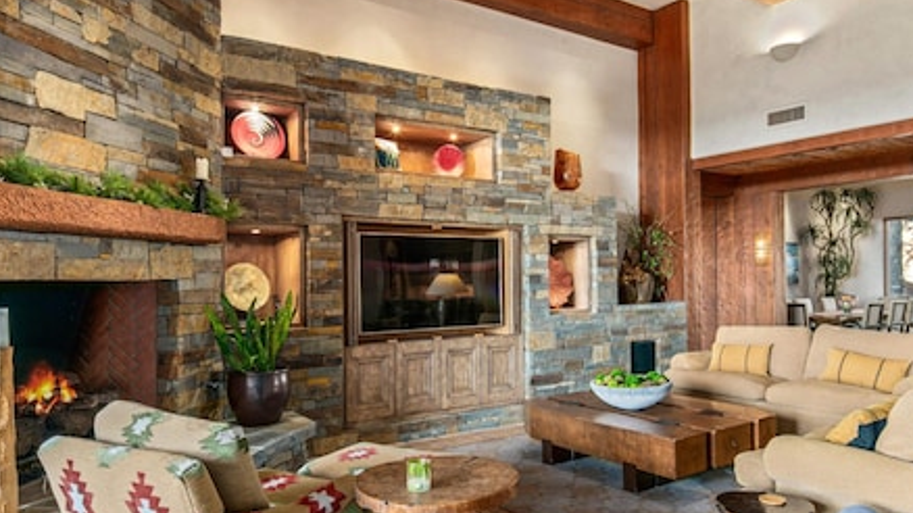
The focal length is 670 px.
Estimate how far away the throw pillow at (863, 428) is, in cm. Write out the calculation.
Endpoints: (825, 439), (894, 401)
True span ≈ 35.0 cm
Span in the image = sqrt((894 - 825)^2 + (439 - 401)^2) = 79 px
Depth = focal length * true span / span in the image = 670 * 35.0 / 79 = 296.8 cm
